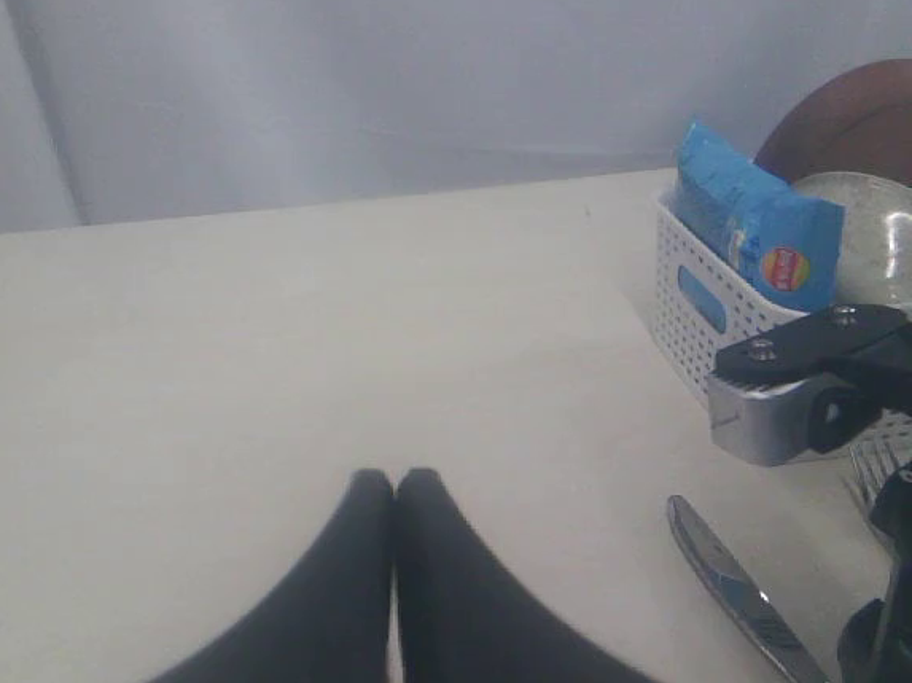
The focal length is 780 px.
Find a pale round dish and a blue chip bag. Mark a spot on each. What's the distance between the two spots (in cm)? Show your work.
Pale round dish: at (871, 239), depth ≈ 33.9 cm
Blue chip bag: at (760, 223), depth ≈ 32.2 cm
Gap in the image plane ≈ 5.5 cm
Depth gap = 33.9 - 32.2 = 1.7 cm
Total distance = √(gap in the image plane² + depth gap²) = √(5.5² + 1.7²) = 5.8 cm
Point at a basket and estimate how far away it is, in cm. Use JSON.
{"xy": [705, 303], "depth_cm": 37.6}
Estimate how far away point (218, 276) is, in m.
0.567
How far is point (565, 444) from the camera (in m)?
0.397
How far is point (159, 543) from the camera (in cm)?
35.5
